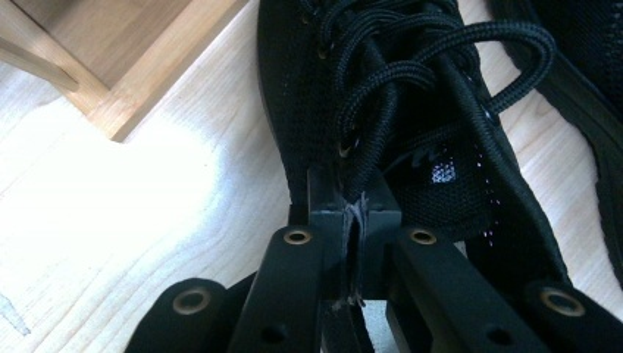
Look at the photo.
Operator: i need the depth for the surface at (119, 47)
Robot: 19.0 centimeters.
Operator: i need the depth for the surface at (288, 203)
Robot: 18.4 centimeters.
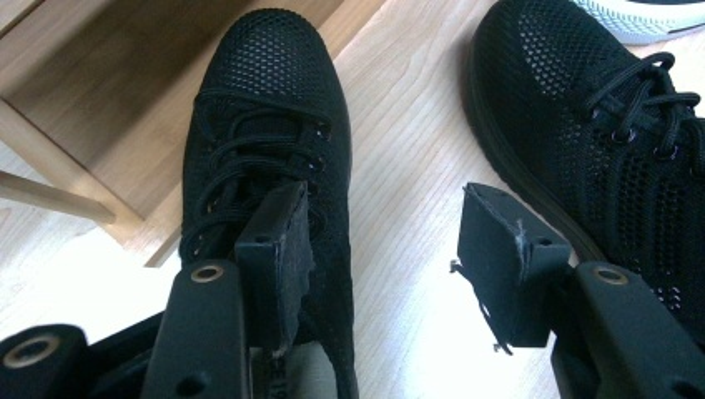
Operator: i need the depth for the surface at (255, 281)
Robot: 7.5 centimeters.
Operator: i need the depth for the surface at (197, 123)
Robot: 17.5 centimeters.
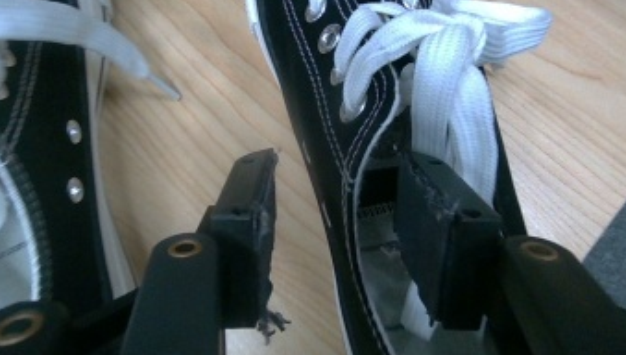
Operator: i need the depth for the surface at (529, 239)
Robot: 7.4 centimeters.
Operator: i need the depth for the surface at (307, 317)
Robot: 16.9 centimeters.
